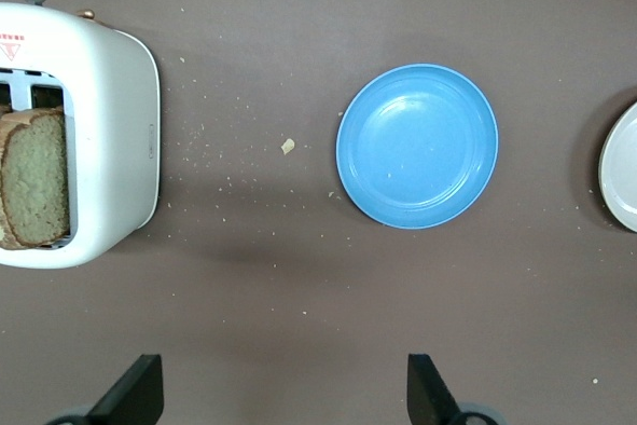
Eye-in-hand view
- Would the horizontal pixel coordinate of the centre be larger than that of the blue plate located at (418, 135)?
- No
- In the camera's view, which direction should the gripper travel to get farther from the toaster, left or right?
- Right
- As seen from the camera, a string stretched from the toaster to the gripper would run in which direction, right or left?
- Right
